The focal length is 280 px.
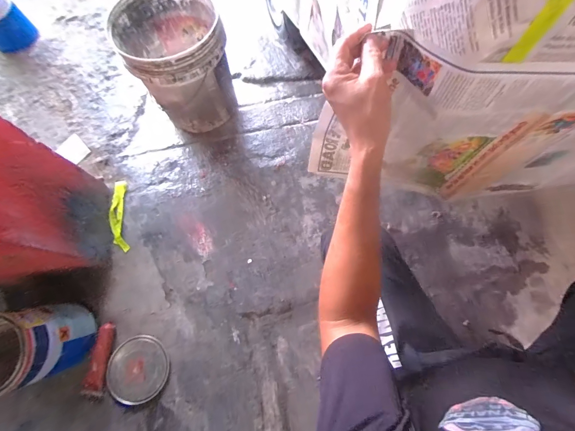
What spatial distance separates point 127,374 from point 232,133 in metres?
0.74

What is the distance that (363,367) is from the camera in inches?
11.91

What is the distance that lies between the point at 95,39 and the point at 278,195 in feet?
3.09

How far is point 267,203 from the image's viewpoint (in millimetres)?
863

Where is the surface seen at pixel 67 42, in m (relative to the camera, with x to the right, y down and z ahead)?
(-0.828, -0.652, 1.059)

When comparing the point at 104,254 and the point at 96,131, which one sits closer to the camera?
the point at 104,254

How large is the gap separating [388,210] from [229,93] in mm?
651

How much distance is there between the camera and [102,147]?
0.92m

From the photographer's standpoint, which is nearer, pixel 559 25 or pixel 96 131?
pixel 559 25

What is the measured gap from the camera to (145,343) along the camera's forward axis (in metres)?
0.72

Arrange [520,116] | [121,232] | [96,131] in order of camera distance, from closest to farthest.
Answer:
[520,116] → [121,232] → [96,131]

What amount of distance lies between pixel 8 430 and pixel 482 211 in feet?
4.53

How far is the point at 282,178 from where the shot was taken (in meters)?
0.89

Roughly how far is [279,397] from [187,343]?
0.28 metres

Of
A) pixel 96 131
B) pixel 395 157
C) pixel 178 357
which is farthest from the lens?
pixel 96 131

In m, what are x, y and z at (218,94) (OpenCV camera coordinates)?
(-0.212, -0.371, 0.861)

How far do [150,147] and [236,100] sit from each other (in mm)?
335

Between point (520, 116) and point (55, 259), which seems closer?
point (520, 116)

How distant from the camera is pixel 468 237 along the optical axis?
832mm

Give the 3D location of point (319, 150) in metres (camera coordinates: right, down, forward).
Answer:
(0.061, -0.125, 0.540)

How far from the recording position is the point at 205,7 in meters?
0.80

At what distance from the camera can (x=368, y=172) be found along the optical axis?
0.35m

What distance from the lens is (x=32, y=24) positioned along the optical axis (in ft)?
3.47
